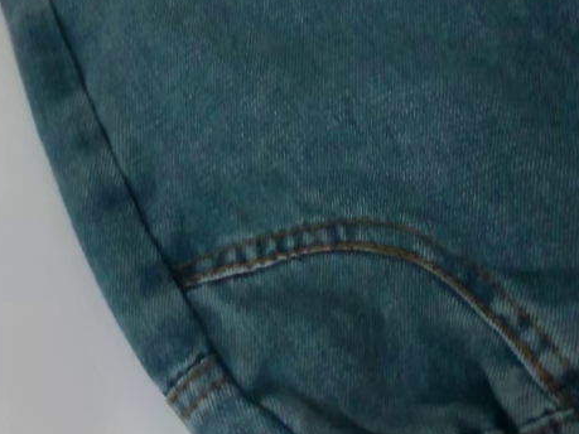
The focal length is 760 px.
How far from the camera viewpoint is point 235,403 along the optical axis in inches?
8.49

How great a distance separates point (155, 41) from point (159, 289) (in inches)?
3.09

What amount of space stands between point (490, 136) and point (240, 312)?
0.294ft

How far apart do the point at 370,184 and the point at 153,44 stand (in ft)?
0.267

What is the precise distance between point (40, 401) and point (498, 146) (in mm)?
154

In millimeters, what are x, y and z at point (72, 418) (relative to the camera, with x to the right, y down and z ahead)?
(-63, 59, 222)

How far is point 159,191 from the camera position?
232 millimetres

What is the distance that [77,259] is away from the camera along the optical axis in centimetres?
23.3

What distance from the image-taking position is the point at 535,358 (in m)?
0.213

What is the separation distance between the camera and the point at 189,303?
0.225 metres

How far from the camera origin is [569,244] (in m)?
0.220

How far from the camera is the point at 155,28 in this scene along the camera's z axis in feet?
0.788

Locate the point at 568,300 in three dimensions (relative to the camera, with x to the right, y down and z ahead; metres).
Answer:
(0.076, 0.023, 0.216)

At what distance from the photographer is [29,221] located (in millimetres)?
237

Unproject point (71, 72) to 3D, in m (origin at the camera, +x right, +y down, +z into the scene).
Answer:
(-0.071, -0.047, 0.245)

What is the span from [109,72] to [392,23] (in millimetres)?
90

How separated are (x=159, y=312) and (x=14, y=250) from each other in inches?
2.03

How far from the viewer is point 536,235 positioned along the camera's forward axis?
221 mm
